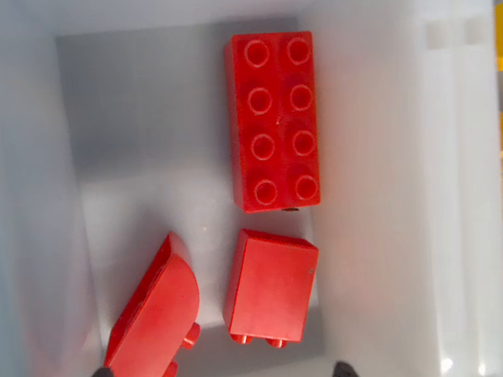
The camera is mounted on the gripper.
If the small red lego seen at [269, 288] stays put, which way does the curved red lego seen at [154, 324] go to reach it, right or left?

Right

In terms of width, is the small red lego seen at [269, 288] larger than 10 mm?

Yes

